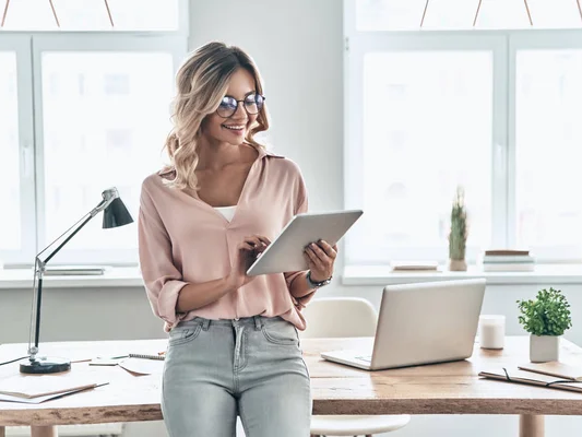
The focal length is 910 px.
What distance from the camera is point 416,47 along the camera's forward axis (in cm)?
418

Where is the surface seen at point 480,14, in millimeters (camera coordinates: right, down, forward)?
(891, -955, 4240)

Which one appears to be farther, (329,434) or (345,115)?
(345,115)

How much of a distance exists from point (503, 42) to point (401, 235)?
1.01 metres

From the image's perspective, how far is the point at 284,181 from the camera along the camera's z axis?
2492 mm

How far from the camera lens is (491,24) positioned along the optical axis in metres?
4.24

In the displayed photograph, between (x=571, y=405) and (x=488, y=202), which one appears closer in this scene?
(x=571, y=405)

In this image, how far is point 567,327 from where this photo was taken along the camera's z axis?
255 cm

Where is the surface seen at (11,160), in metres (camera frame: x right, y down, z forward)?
(-1.28, -0.27, 4.16)

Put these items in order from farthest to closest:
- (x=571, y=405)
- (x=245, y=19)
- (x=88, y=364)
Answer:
(x=245, y=19), (x=88, y=364), (x=571, y=405)

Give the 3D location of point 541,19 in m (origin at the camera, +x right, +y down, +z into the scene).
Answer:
(1.17, -0.94, 4.25)

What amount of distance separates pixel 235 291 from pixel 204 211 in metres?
0.24

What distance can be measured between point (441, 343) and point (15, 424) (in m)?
1.17

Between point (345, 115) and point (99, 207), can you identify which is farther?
point (345, 115)

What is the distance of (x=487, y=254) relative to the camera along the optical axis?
13.1 ft

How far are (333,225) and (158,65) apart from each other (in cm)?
219

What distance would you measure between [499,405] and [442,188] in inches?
84.5

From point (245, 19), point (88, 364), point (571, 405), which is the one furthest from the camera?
point (245, 19)

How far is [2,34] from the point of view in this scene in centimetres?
407

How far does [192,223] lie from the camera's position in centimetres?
239

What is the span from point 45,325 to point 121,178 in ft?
2.47

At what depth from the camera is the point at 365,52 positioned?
4.20m

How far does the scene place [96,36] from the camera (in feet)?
13.3
